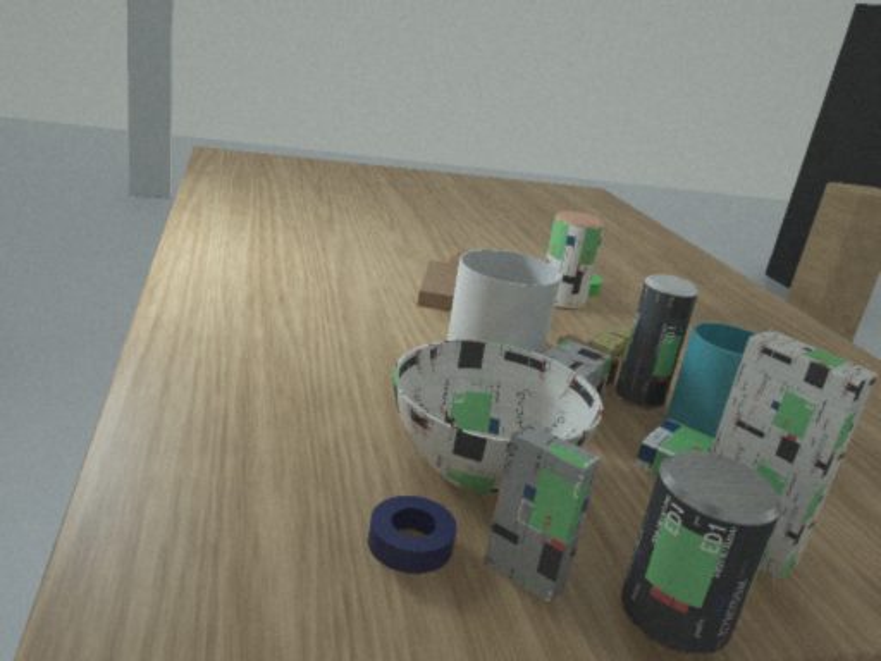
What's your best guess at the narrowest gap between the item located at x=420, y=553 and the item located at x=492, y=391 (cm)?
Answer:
3.1
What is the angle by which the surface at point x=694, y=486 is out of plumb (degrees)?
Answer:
89
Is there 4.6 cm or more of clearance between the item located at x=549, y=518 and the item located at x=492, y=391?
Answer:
no
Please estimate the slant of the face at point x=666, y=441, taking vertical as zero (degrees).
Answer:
89
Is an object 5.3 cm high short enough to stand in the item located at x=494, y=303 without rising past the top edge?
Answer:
yes
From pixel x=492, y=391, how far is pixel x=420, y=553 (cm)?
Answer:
22.2
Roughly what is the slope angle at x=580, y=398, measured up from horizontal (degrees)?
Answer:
75
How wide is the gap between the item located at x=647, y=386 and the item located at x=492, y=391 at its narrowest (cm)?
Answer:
13.0
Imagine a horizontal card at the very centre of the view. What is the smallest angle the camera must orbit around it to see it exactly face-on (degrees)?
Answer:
67
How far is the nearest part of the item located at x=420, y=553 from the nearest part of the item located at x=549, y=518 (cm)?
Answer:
2.3
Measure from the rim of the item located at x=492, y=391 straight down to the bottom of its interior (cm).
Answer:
7.2
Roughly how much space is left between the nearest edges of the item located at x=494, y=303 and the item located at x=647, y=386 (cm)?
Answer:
8.2
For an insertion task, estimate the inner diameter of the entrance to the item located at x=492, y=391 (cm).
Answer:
16.7
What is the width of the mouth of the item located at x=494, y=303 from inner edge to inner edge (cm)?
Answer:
10.3
